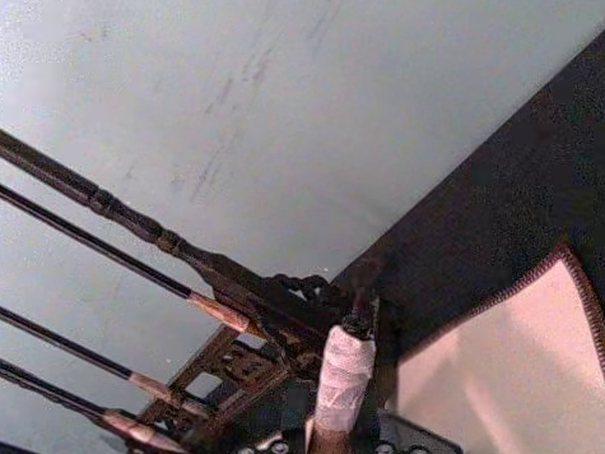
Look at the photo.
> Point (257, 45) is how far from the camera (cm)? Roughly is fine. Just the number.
36
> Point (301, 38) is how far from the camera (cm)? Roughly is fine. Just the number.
36
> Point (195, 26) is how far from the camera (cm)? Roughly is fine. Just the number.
36
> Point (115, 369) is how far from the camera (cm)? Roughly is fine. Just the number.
36
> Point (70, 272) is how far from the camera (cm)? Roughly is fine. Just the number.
58
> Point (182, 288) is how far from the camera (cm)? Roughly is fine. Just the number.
28
